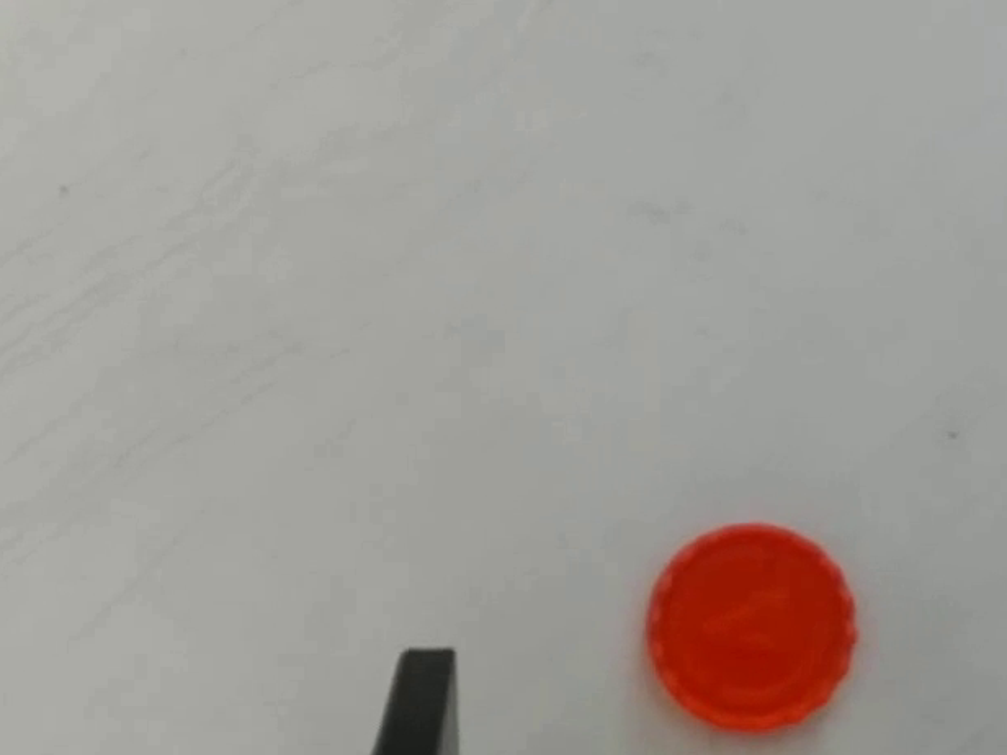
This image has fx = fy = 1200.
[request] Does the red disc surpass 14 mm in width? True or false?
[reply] True.
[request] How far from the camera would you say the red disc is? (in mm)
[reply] Around 184 mm.
